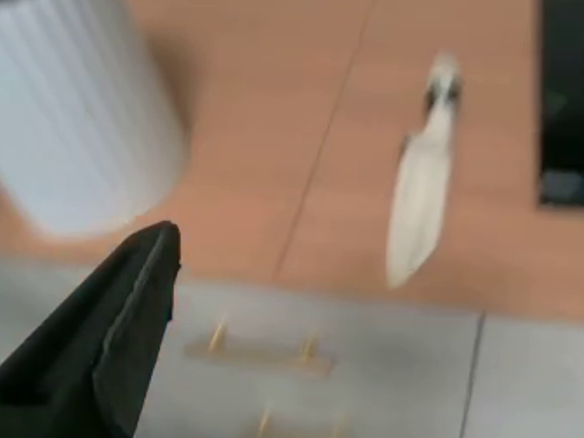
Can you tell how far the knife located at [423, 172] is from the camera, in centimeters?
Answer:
Its depth is about 50.2 centimeters.
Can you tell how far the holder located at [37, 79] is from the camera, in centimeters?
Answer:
Its depth is about 38.0 centimeters.
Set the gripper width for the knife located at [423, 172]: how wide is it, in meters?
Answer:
I'd put it at 0.047 meters.
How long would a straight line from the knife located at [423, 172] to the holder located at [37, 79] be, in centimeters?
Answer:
Best guess: 30.4 centimeters.
